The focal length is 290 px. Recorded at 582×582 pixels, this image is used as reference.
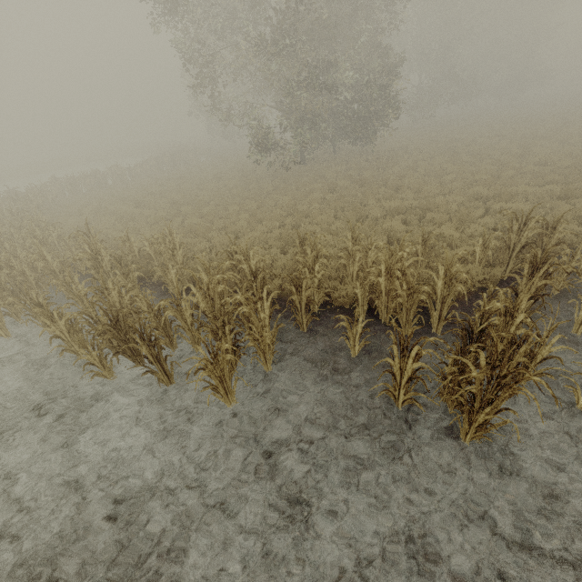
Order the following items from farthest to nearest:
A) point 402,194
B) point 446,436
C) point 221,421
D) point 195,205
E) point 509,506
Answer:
1. point 195,205
2. point 402,194
3. point 221,421
4. point 446,436
5. point 509,506

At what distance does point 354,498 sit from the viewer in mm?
4035

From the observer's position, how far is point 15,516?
14.5 feet

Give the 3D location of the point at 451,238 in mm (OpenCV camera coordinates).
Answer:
(5098, -1661, 9242)

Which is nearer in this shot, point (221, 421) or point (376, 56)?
point (221, 421)

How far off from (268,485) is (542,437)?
13.7 ft

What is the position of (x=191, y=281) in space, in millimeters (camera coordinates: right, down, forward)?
(-3256, -312, 9516)

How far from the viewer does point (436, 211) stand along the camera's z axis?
11328mm

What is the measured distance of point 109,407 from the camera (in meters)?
5.88

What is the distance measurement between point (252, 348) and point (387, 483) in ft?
12.2

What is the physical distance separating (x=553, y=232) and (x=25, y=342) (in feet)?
46.2

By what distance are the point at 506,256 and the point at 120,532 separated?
9581 millimetres

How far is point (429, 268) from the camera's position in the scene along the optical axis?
831cm

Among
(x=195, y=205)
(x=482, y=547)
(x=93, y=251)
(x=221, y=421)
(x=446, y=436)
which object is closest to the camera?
(x=482, y=547)

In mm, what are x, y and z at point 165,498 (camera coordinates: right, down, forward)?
(-1865, 3099, 4340)

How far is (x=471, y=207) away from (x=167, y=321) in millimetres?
11774

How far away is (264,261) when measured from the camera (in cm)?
846

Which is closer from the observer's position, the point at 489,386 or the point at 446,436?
the point at 489,386

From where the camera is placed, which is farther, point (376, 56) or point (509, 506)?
point (376, 56)

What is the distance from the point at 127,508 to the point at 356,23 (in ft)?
83.6

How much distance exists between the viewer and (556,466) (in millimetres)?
4047

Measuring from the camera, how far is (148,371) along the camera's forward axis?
5.81 m
